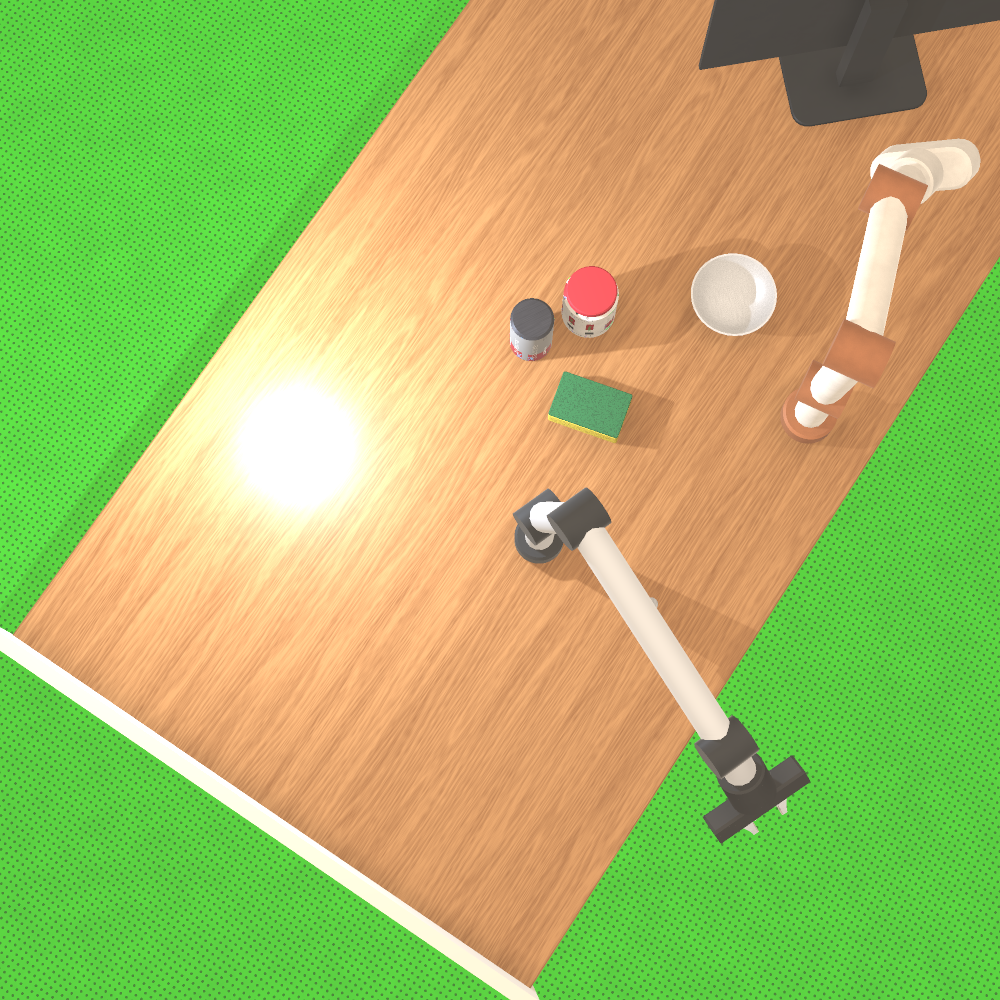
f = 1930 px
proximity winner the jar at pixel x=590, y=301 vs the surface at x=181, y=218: The jar at pixel x=590, y=301
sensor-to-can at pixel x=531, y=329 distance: 2.88 m
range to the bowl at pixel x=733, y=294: 3.02 m
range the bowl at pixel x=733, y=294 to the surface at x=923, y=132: 0.41 m
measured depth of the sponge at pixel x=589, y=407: 2.94 m
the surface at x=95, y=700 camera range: 2.64 m
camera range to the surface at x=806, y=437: 2.94 m
